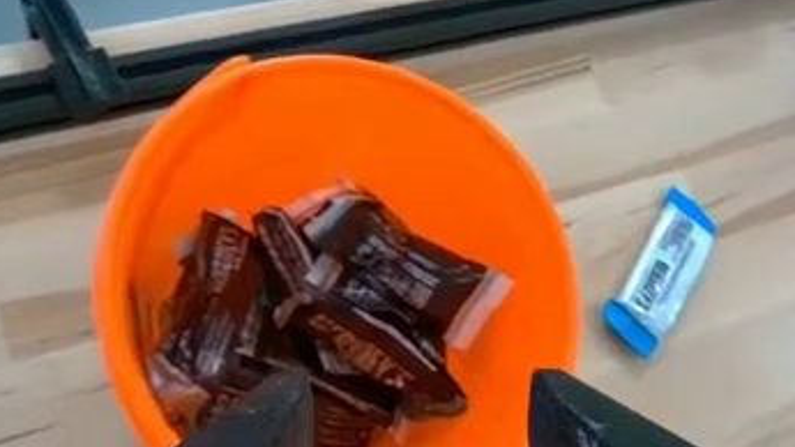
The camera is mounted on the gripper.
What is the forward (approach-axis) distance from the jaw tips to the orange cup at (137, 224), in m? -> 0.123 m.
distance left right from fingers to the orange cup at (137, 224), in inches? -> Best guess: 3.1 in left.
